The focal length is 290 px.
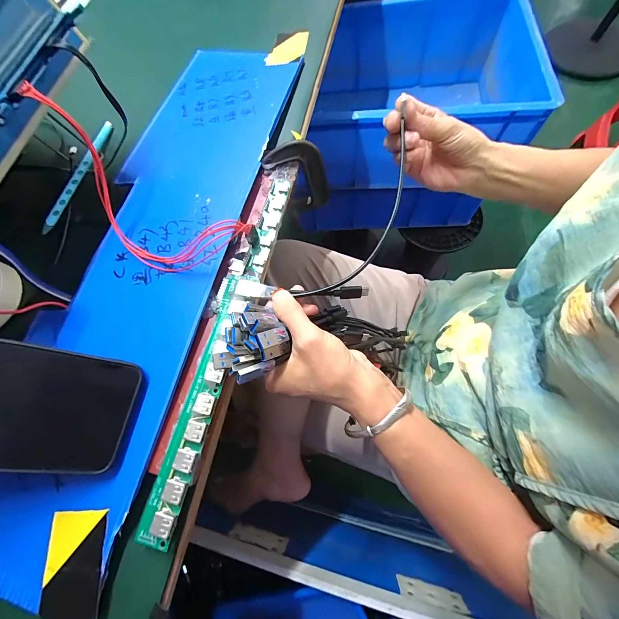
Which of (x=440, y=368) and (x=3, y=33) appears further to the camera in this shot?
(x=440, y=368)

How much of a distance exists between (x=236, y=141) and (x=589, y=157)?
361 millimetres

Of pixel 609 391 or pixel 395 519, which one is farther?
pixel 395 519

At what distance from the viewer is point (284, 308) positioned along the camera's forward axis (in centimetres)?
22.4

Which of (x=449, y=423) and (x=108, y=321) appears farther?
(x=449, y=423)

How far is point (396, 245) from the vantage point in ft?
3.332

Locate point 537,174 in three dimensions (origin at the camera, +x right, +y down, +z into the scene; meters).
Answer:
(0.234, -0.138, 0.298)

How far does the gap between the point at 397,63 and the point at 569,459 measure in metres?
0.873

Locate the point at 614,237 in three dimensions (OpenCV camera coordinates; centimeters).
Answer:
(20.5, -4.8, 19.4)

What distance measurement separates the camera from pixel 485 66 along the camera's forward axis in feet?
2.196

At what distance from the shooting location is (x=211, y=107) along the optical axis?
329 millimetres

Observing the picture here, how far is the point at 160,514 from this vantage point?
0.639ft

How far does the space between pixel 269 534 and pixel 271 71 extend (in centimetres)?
65.4

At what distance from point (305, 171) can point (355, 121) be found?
0.886ft

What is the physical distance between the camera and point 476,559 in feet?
0.677

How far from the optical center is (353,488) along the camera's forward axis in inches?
29.29

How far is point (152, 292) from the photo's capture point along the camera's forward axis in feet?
0.830

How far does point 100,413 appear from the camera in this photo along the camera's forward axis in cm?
20.7

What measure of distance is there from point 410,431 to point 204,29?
694 mm

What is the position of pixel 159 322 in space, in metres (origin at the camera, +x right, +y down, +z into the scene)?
(-0.128, 0.011, 0.248)

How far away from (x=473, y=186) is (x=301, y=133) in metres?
0.195

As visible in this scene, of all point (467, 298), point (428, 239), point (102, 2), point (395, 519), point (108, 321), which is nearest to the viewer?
point (108, 321)

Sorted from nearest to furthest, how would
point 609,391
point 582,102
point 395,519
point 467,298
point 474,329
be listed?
point 609,391
point 474,329
point 467,298
point 395,519
point 582,102
